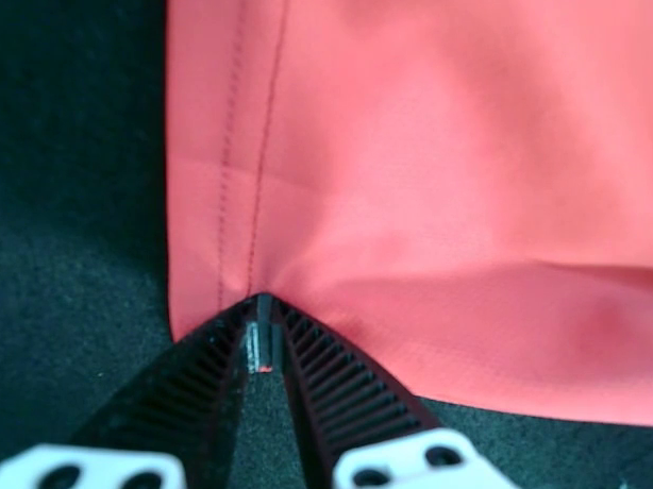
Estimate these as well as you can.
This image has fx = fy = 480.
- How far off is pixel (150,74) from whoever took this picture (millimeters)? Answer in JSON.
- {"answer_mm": 114}
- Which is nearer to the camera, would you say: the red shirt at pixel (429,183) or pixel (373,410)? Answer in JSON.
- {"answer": "pixel (373,410)"}
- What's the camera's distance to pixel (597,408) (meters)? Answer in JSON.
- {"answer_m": 0.144}
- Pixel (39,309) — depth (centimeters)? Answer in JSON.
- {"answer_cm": 13.3}
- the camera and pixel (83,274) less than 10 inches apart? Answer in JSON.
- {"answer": true}
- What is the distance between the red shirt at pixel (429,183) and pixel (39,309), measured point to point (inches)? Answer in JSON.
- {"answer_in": 4.4}
